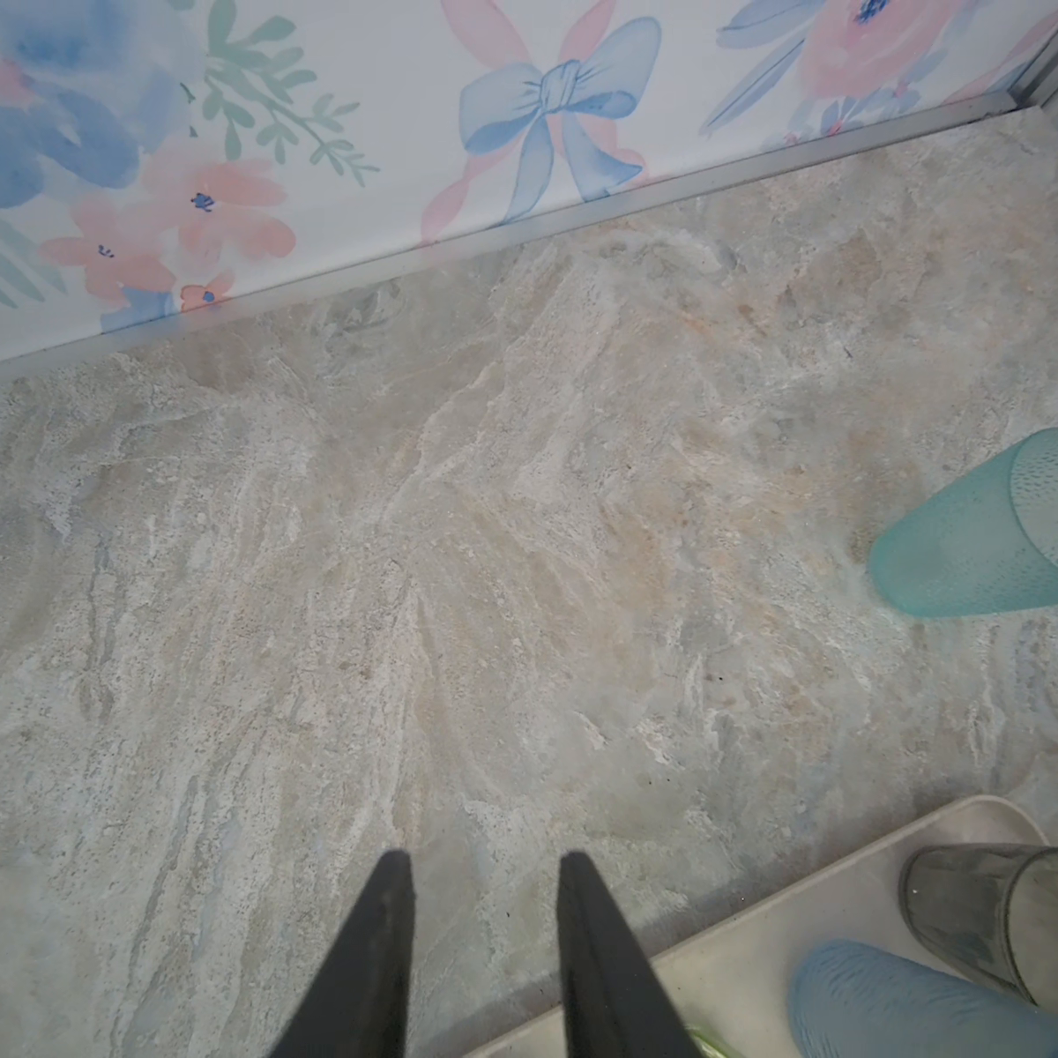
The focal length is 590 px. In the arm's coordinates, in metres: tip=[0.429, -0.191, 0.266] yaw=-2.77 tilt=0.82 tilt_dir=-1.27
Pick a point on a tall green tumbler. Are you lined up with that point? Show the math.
Tall green tumbler: pixel (1042, 531)
Where the gripper would land if lowered vertically: (459, 797)
Offset right in the image ~ 0.276 m
Offset up in the image ~ 0.114 m
Image right, in the arm's axes = (cos(yaw), sin(yaw)) = (cos(-2.77), sin(-2.77)) = (-0.932, -0.363)
Image up, in the arm's axes = (-sin(yaw), cos(yaw)) = (0.363, -0.932)
Move = offset right * image right + offset up * image up = 0.276 * (-0.932, -0.363) + 0.114 * (0.363, -0.932) = (-0.216, -0.206) m
New position = tip + move = (0.429, -0.191) + (-0.216, -0.206) = (0.213, -0.397) m
Distance to move = sqrt((-0.216)**2 + (-0.206)**2) = 0.298 m
Lined up (within 0.02 m)? 0.298 >= 0.02, so no
